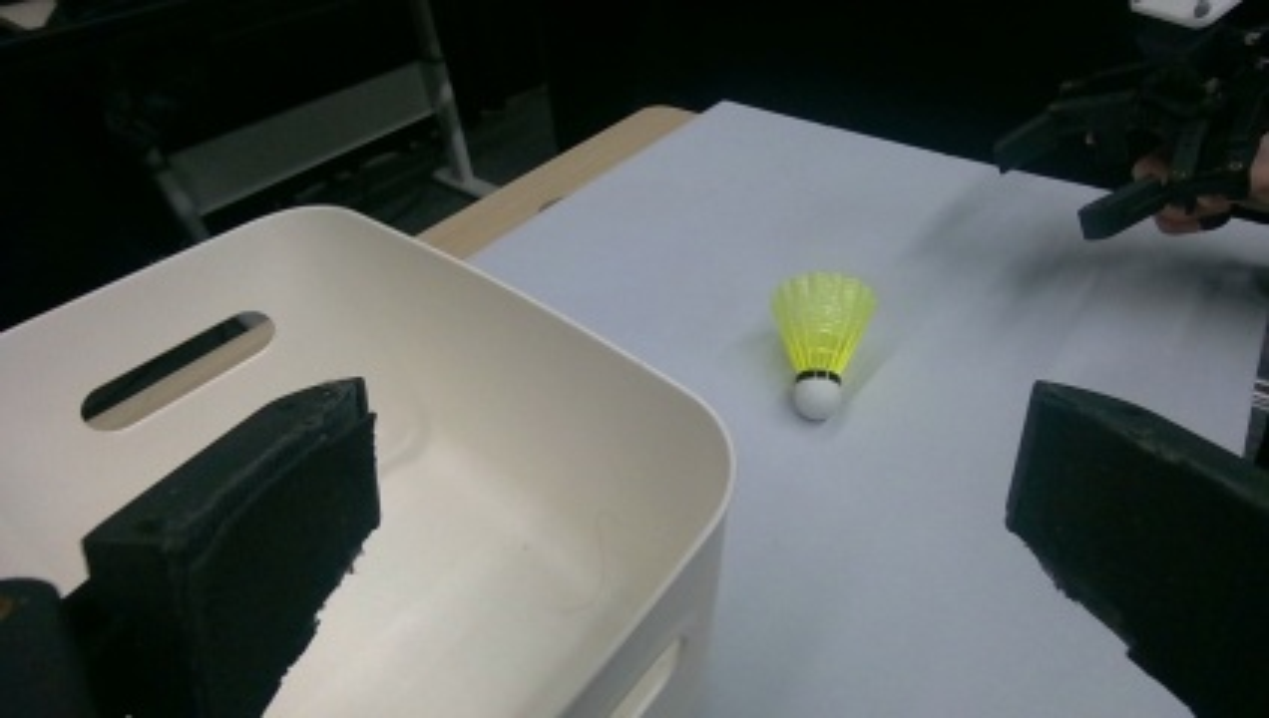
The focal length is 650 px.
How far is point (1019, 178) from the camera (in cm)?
57.1
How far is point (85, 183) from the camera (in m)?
1.169
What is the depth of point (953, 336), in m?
0.434
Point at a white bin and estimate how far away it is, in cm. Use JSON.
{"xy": [522, 605], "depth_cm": 30.6}
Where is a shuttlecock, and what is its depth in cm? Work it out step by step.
Position in the image: (821, 300)
Edge pixels: (793, 387), (833, 274)
Apparent span = √((833 − 793)² + (387 − 274)²) = 120 px
Physical span ≈ 7.2 cm
Depth = focal length × physical span ÷ apparent span = 650 × 7.2 ÷ 120 = 39.0 cm
